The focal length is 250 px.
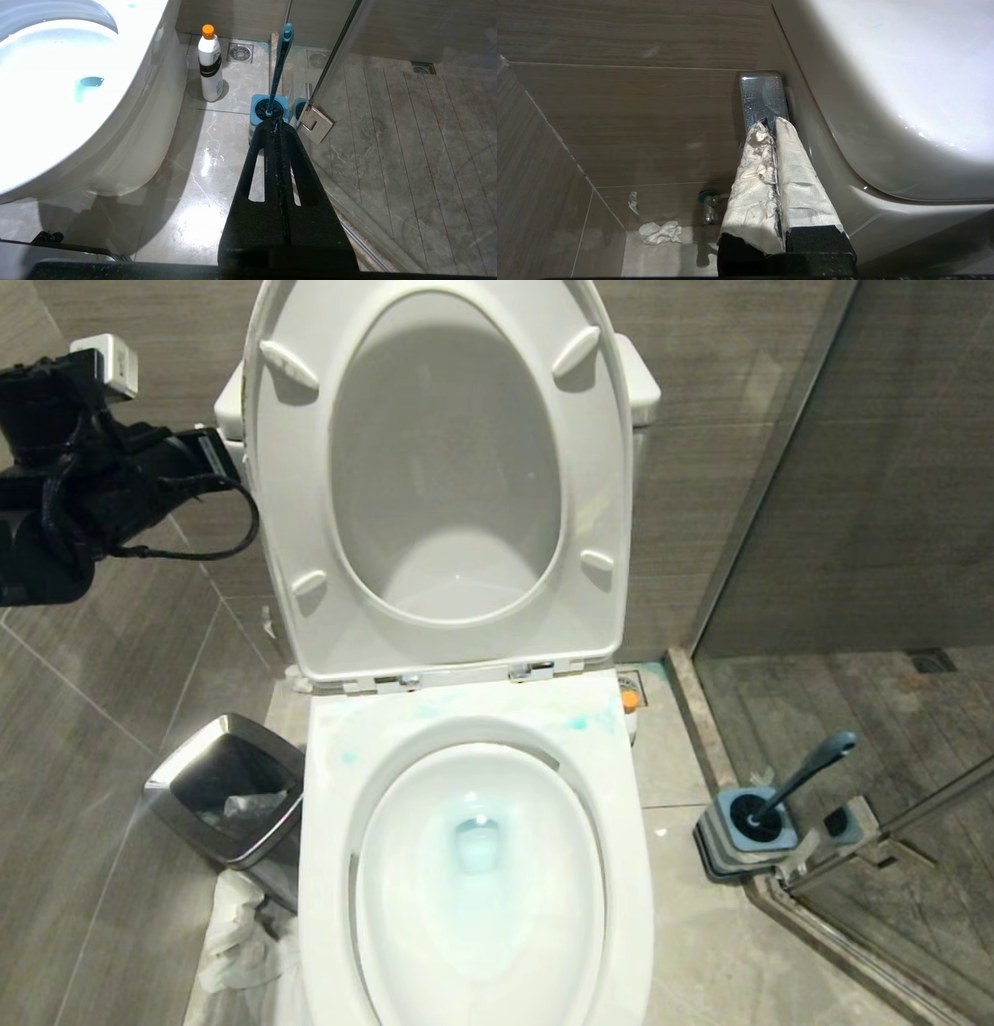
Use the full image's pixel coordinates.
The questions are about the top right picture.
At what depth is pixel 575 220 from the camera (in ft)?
1.631

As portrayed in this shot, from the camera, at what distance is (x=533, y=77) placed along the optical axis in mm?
350

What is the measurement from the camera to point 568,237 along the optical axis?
46.6cm

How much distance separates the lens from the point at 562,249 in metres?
0.442

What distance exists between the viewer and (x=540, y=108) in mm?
397
